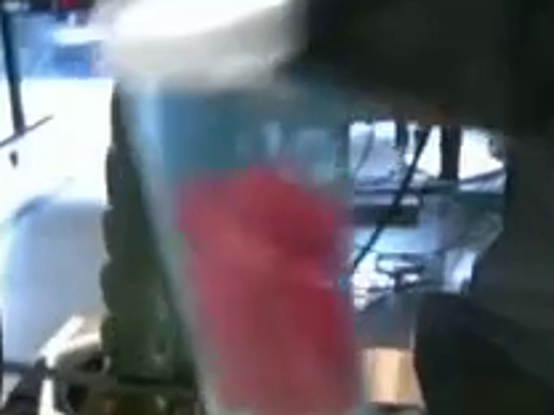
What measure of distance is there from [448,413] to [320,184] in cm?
3.0

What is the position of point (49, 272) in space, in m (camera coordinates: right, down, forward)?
(-0.832, 0.240, 3.069)

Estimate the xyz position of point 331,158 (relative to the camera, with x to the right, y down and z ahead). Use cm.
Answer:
(0.6, -0.6, 10.2)

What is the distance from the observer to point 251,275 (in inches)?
4.15

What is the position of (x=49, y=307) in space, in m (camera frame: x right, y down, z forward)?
(-0.762, 0.335, 2.811)

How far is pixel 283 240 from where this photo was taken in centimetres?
10.4

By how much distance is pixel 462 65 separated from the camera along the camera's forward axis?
0.102m

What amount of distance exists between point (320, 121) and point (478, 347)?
1.15 inches

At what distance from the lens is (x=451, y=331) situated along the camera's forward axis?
4.04 inches

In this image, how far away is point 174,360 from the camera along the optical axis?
1.443ft

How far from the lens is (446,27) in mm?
97

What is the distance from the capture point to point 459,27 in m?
0.099

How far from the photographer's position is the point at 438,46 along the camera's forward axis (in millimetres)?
98

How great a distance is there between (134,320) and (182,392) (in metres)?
0.046

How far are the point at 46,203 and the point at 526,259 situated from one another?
133.41 inches

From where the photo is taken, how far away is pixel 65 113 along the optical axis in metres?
4.924
